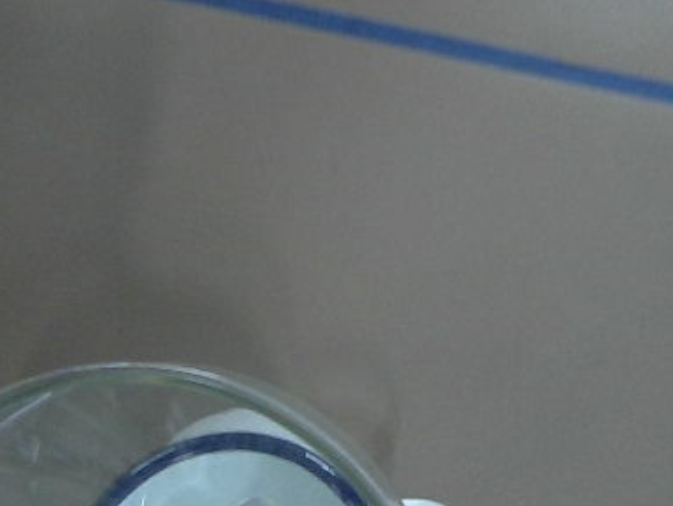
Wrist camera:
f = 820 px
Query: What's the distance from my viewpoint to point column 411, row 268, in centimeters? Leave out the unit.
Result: 38.2
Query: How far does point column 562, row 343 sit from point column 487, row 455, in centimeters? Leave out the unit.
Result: 6.2
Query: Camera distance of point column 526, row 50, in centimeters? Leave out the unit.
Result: 38.7
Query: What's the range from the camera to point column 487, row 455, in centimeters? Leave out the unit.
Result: 38.2
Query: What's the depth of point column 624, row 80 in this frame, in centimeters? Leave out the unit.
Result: 38.9
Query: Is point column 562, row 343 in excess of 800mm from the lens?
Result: nope
